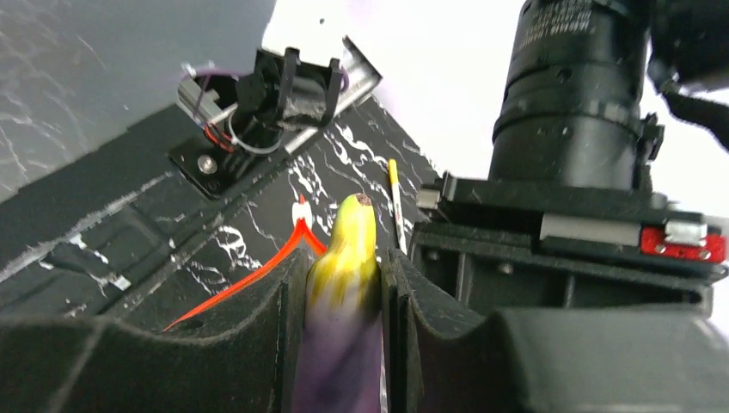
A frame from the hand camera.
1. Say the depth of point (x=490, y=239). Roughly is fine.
About 142 millimetres from the camera.
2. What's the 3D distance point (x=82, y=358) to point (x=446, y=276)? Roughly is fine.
Best guess: 138 millimetres.
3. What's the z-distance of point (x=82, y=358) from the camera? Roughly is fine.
About 33 millimetres.
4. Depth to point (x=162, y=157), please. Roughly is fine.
Its depth is about 380 millimetres.
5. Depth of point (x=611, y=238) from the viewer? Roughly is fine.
Roughly 119 millimetres.
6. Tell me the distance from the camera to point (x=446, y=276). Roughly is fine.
Depth: 156 millimetres.
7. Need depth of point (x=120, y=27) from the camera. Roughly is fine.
The depth is 413 millimetres.
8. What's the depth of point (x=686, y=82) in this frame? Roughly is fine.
137 millimetres, roughly.
